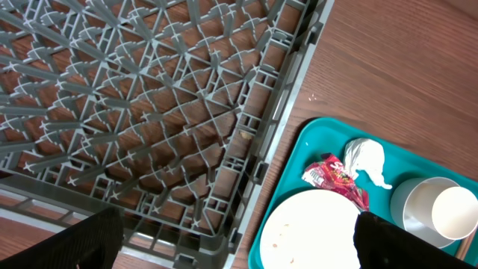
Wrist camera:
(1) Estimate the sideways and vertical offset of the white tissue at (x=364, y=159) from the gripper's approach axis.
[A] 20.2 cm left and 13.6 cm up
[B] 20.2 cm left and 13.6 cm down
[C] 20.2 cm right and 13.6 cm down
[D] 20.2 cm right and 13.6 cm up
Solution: C
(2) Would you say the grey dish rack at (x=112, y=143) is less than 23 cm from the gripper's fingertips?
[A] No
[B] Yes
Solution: A
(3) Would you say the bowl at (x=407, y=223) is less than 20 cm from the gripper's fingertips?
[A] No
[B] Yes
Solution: A
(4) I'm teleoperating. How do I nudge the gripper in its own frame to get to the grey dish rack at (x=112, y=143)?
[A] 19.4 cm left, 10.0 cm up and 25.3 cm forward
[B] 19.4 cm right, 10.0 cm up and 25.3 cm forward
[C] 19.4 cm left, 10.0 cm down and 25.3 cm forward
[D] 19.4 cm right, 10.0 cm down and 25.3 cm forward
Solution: C
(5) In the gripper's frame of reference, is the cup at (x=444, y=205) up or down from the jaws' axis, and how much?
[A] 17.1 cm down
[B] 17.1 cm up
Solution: A
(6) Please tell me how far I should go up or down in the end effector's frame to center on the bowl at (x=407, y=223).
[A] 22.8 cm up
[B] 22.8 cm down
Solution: B
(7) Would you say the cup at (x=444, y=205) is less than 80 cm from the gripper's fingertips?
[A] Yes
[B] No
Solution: A
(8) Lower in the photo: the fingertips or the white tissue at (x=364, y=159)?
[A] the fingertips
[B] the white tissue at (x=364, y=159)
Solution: A
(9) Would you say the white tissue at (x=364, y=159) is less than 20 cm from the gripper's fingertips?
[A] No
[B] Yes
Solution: A
